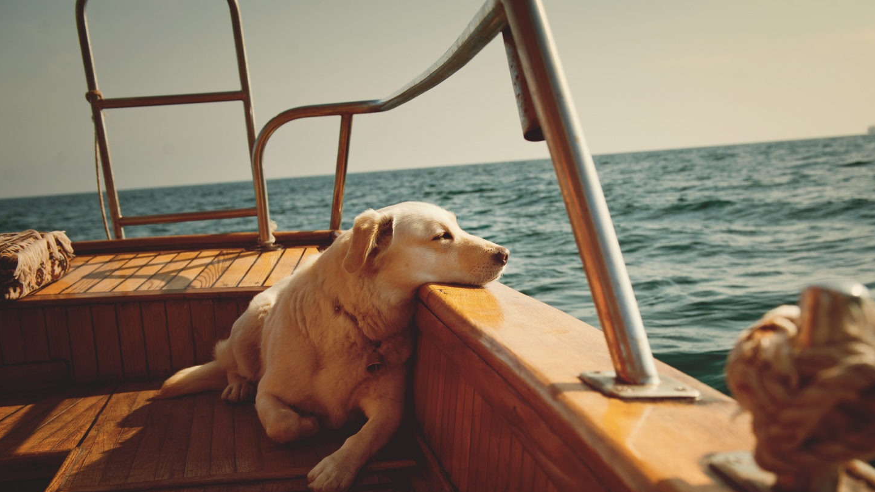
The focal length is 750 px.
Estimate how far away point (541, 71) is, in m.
0.815
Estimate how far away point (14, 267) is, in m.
1.839
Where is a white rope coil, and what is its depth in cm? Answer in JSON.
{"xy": [845, 398], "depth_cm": 54.8}
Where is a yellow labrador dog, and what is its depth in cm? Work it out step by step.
Pixel: (342, 334)
Edges: (262, 421), (453, 217)
Span in pixels = √((453 - 262)² + (421 - 217)²) = 279 px
Real span ≈ 55.9 cm
Distance from the camera = focal length · real span / span in pixels = 750 · 55.9 / 279 = 150.3 cm
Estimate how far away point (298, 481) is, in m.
1.350
